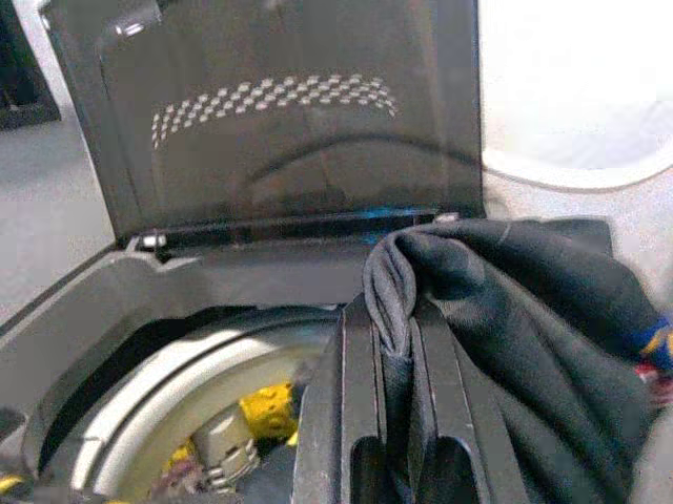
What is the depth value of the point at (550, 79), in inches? 19.3
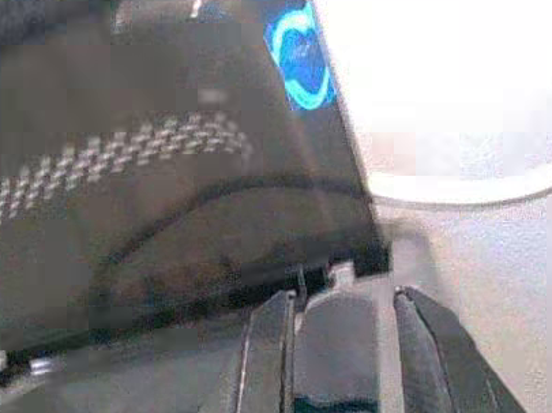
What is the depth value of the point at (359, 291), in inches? 14.0
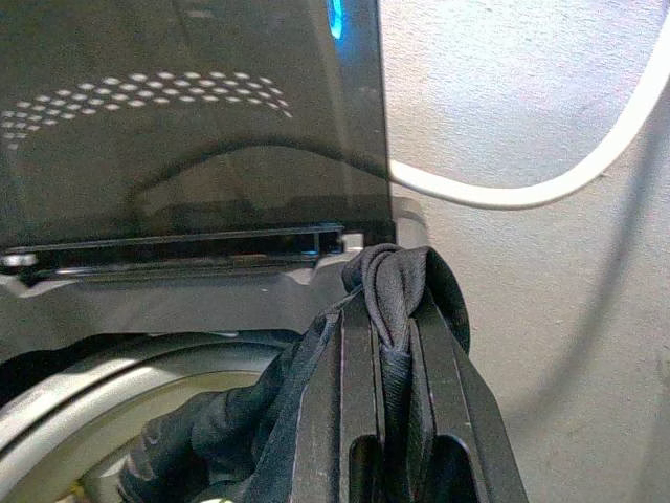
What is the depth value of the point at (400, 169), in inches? 12.9
